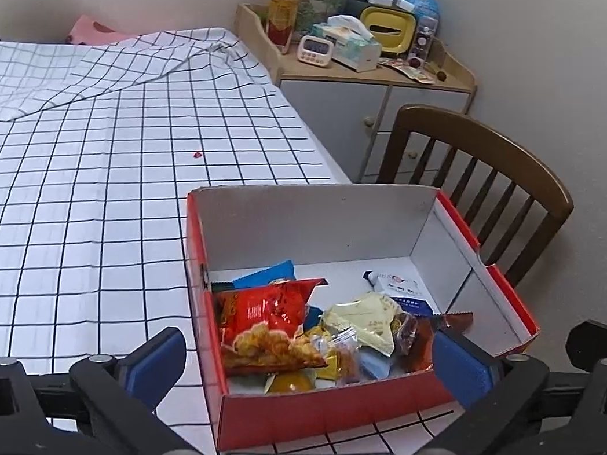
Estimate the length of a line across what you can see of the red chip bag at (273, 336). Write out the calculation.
Real size ≈ 7.3 cm
Endpoints: (269, 284), (276, 371)
Apparent size = √((276 − 269)² + (371 − 284)²) = 87 px
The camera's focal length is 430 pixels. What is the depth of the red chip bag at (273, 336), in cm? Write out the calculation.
Distance from the camera = focal length × real size / apparent size = 430 × 7.3 / 87 = 36.1 cm
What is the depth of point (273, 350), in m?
0.333
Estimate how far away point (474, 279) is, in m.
0.421
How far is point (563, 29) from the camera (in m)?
0.825
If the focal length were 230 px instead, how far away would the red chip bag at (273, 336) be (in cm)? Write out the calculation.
Distance from the camera = focal length × real size / apparent size = 230 × 7.3 / 87 = 19.3 cm
